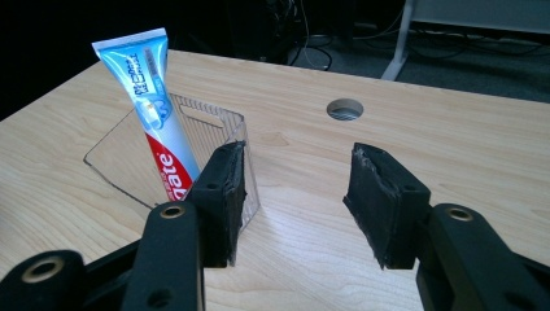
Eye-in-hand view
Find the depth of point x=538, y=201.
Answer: ~26.0 centimeters.
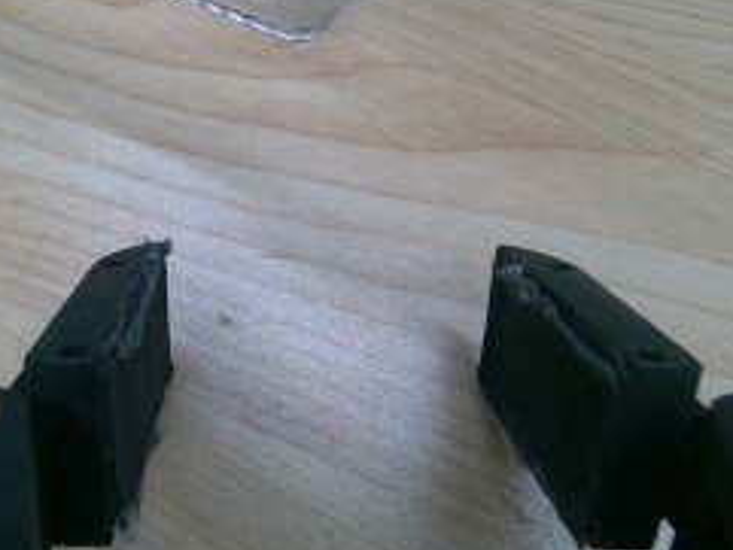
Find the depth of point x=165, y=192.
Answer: ~12.2 centimeters.
